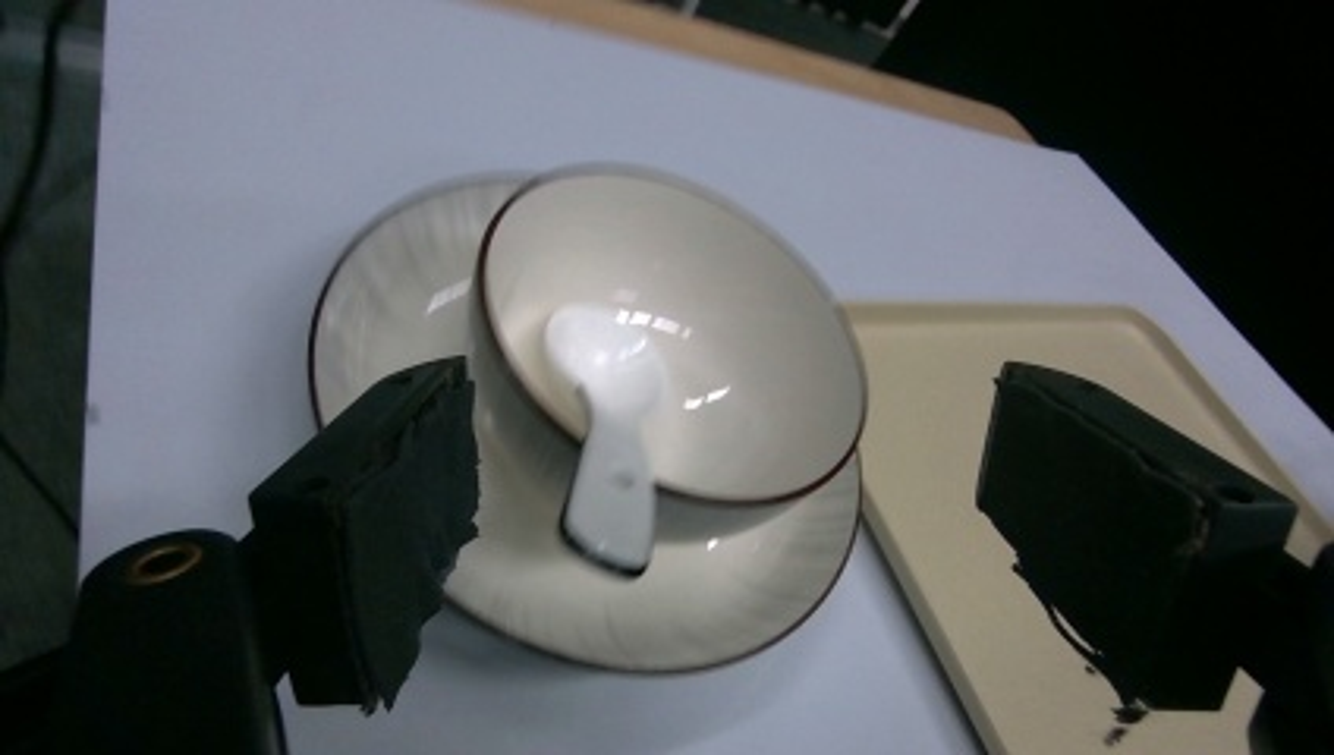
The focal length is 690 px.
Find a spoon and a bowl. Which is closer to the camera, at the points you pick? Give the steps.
Spoon: at (618, 511), depth: about 12.4 cm
Bowl: at (615, 237), depth: about 21.5 cm
Depths: 12.4 < 21.5
Closer: spoon
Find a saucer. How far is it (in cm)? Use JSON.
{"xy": [744, 574], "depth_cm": 20.9}
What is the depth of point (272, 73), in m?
0.27
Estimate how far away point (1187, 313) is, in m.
0.59
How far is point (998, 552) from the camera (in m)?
0.29
